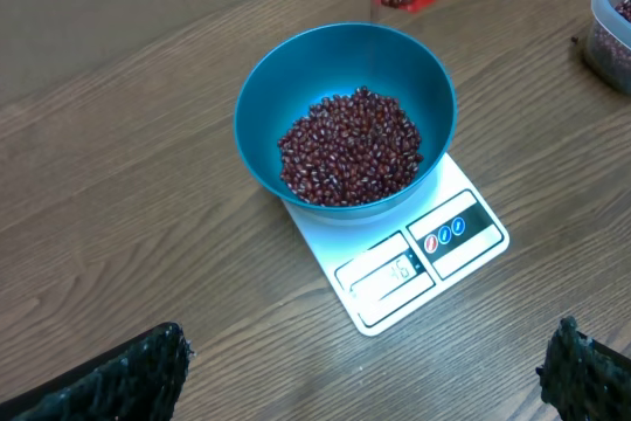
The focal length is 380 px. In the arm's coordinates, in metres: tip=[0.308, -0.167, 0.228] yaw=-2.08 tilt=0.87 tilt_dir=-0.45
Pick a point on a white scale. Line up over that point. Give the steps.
White scale: pixel (400, 263)
Going straight down, the gripper lands at: (386, 368)
Error right in the picture ≈ 0.012 m
Error up in the picture ≈ 0.082 m
Picture right, in the arm's axes = (cos(yaw), sin(yaw)) = (cos(-2.08), sin(-2.08)) = (-0.487, -0.873)
Picture up, in the arm's axes = (-sin(yaw), cos(yaw)) = (0.873, -0.487)
Move = error right × picture right + error up × picture up = 0.012 × (-0.487, -0.873) + 0.082 × (0.873, -0.487) = (0.066, -0.050) m
New position = tip + move = (0.308, -0.167) + (0.066, -0.050) = (0.374, -0.217) m
Length of the move = √(0.066² + (-0.050)²) = 0.083 m
Already lined up (within 0.02 m)? 0.083 ≥ 0.02, so no
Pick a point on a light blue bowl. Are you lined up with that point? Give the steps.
Light blue bowl: pixel (344, 111)
Going straight down, the gripper lands at: (386, 368)
Error right in the picture ≈ -0.036 m
Error up in the picture ≈ 0.215 m
Picture right, in the arm's axes = (cos(yaw), sin(yaw)) = (cos(-2.08), sin(-2.08)) = (-0.487, -0.873)
Picture up, in the arm's axes = (-sin(yaw), cos(yaw)) = (0.873, -0.487)
Move = error right × picture right + error up × picture up = -0.036 × (-0.487, -0.873) + 0.215 × (0.873, -0.487) = (0.205, -0.073) m
New position = tip + move = (0.308, -0.167) + (0.205, -0.073) = (0.513, -0.240) m
Length of the move = √(0.205² + (-0.073)²) = 0.218 m
Lined up (within 0.02 m)? 0.218 ≥ 0.02, so no
